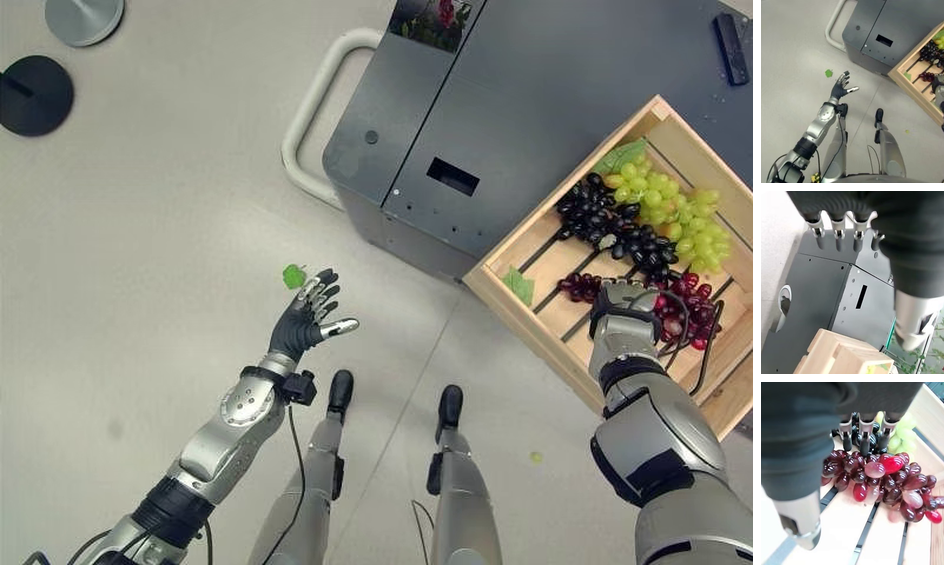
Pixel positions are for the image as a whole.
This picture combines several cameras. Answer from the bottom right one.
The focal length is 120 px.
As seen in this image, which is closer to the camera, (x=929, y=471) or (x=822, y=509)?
(x=822, y=509)

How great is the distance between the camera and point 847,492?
19.8 cm

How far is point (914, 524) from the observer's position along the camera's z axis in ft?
0.78

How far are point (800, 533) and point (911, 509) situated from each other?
0.17 metres

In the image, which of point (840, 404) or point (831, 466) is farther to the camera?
point (831, 466)

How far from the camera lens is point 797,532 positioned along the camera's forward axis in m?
0.07

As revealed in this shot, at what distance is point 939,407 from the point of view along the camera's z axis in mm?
266

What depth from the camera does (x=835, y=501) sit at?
0.18m

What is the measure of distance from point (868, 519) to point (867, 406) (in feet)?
0.55

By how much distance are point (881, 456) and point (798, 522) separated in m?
0.16

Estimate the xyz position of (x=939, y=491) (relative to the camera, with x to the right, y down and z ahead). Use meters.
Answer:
(0.237, 0.049, 0.338)

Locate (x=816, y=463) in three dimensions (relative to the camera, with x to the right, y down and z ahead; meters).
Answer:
(-0.016, -0.004, 0.054)

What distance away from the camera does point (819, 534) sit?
0.08m

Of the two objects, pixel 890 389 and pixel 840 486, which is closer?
pixel 890 389

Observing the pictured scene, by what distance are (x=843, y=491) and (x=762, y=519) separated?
110mm

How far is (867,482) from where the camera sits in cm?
18.6

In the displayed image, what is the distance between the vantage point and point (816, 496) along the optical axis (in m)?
0.06
